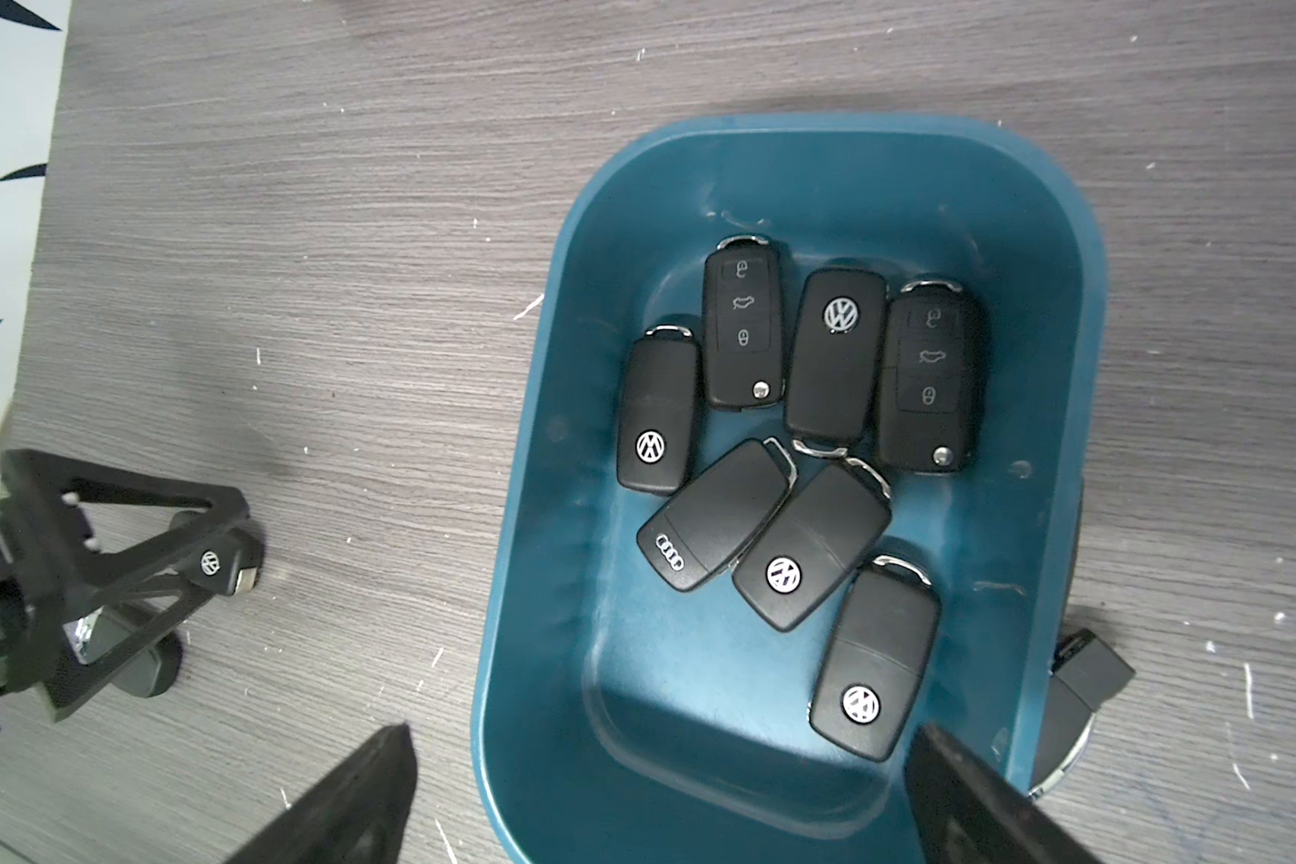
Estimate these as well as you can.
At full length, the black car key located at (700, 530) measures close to 6.9 cm.
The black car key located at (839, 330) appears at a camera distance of 19.3 cm.
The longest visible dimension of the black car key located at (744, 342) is 6.5 cm.
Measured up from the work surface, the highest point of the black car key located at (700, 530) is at 2.6 cm.
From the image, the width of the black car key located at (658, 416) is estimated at 3.3 cm.
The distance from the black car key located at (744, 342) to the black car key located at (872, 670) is 12.6 cm.
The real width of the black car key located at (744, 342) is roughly 3.1 cm.
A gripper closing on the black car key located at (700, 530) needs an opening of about 3.2 cm.
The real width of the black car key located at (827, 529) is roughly 3.4 cm.
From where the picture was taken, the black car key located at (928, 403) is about 18.4 cm away.
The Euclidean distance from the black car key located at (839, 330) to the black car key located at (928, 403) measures 4.1 cm.
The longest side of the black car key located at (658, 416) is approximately 6.8 cm.
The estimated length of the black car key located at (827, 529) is 6.9 cm.
